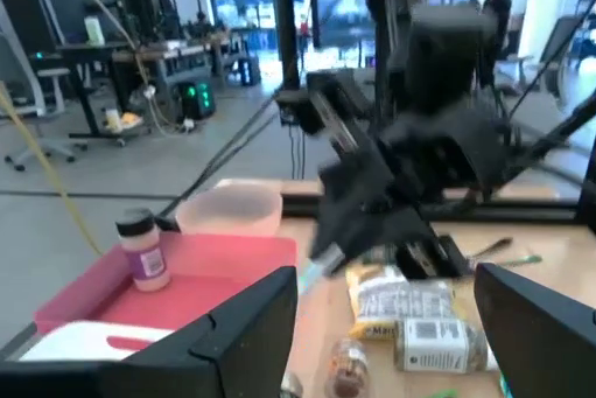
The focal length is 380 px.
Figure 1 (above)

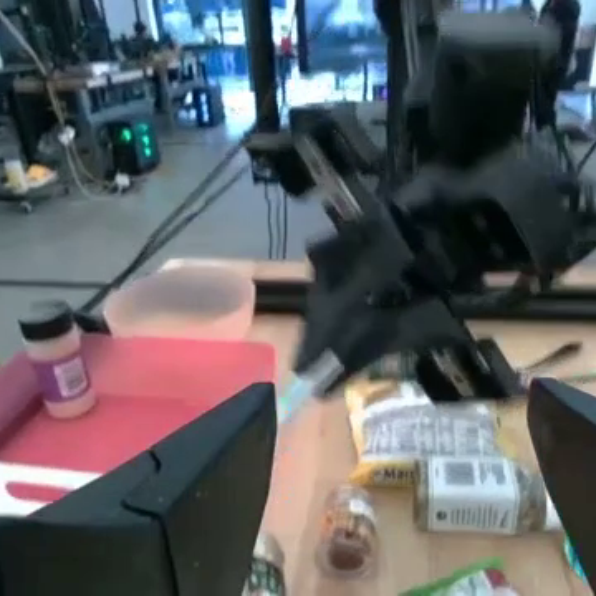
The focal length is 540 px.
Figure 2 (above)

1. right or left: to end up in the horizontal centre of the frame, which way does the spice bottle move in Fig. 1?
left
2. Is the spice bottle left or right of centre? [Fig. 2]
right
